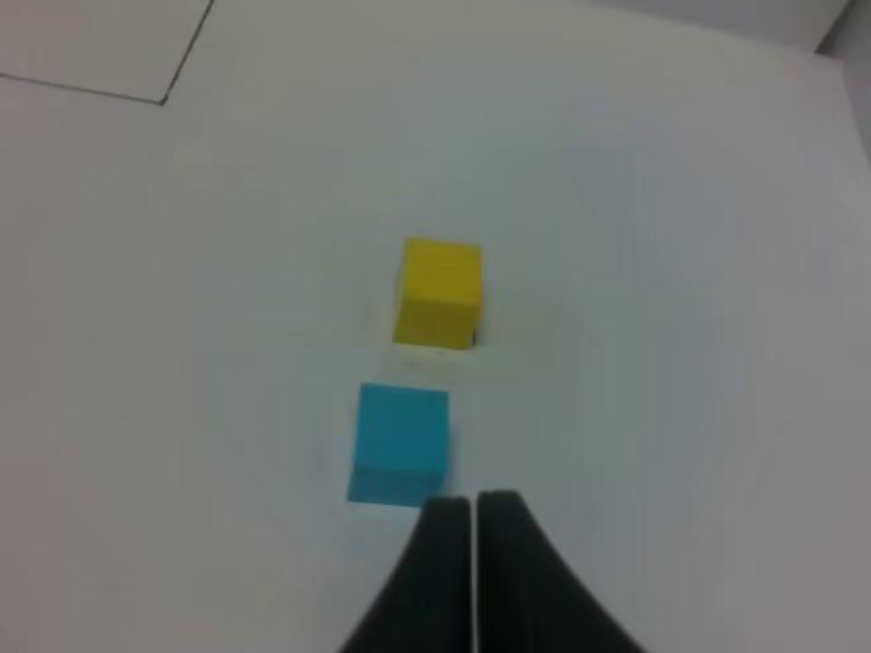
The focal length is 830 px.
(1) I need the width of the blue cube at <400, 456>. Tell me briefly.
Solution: Around 4.0 centimeters across.
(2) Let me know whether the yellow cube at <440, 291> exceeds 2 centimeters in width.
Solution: Yes.
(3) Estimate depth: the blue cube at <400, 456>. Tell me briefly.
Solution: Estimated at 35.3 centimeters.
